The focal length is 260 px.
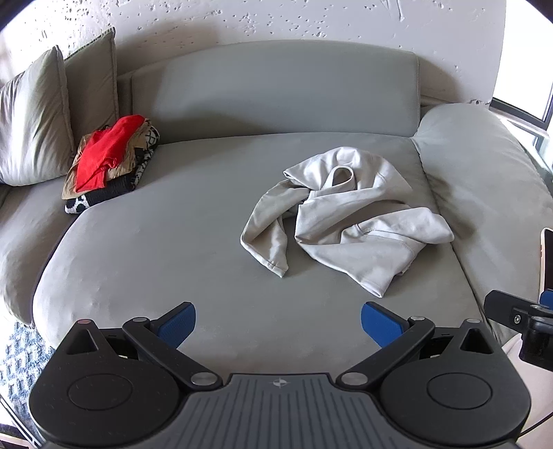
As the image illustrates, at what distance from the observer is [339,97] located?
57.8 cm

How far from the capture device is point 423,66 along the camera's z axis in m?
0.57

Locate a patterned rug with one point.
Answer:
(17, 359)

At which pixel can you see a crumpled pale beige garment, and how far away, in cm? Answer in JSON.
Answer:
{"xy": [349, 218], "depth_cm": 35.4}

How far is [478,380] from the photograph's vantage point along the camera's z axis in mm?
47

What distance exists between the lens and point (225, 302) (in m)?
0.29

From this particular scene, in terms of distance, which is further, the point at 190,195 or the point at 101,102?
the point at 101,102

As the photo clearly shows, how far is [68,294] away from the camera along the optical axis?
0.31 metres

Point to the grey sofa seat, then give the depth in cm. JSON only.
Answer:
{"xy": [166, 249], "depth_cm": 36.6}

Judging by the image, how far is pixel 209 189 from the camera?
46.7 cm

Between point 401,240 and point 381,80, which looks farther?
point 381,80

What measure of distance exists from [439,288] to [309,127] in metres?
0.52

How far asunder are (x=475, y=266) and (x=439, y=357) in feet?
1.12

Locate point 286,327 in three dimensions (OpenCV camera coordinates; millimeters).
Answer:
(4, 94, 266)

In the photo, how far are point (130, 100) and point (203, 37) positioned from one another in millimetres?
314

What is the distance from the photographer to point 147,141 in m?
0.57

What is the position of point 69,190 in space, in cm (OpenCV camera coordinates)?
(-58.3, -13.8, 50.9)

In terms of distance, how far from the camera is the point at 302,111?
611mm

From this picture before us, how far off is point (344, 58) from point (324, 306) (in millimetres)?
616

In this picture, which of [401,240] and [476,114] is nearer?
[401,240]
